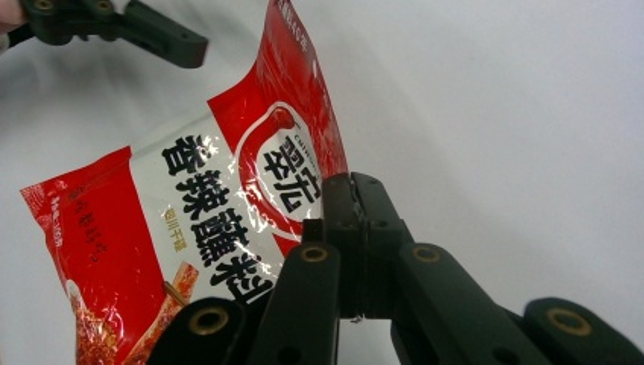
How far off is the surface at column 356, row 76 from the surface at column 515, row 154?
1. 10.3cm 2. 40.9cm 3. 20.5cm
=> 1
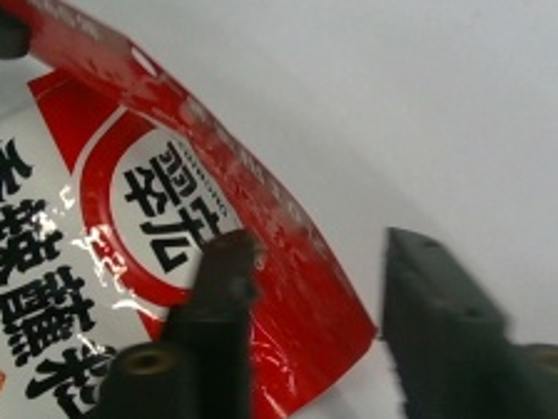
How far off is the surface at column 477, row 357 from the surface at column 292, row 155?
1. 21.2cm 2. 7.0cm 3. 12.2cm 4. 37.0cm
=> 3
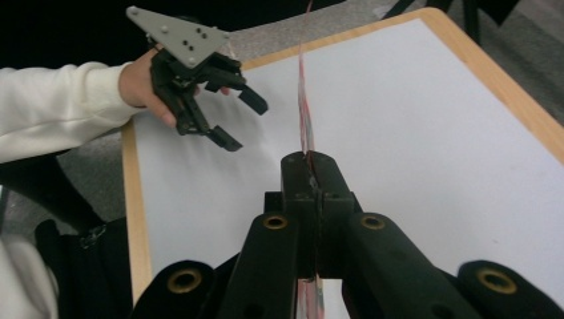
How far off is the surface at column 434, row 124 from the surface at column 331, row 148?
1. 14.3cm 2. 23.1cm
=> 1
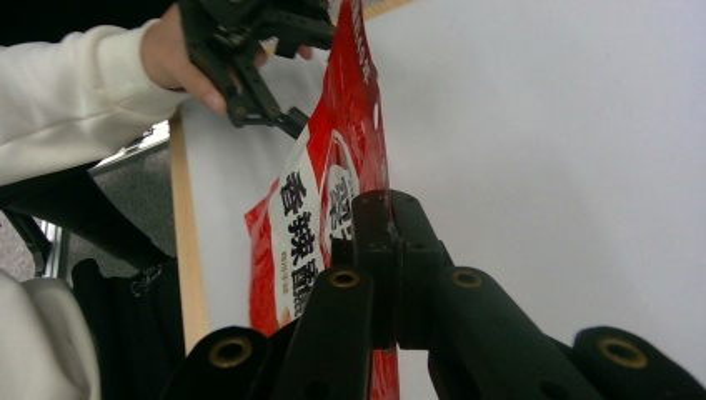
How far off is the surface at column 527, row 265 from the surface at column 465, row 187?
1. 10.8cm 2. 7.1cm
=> 2
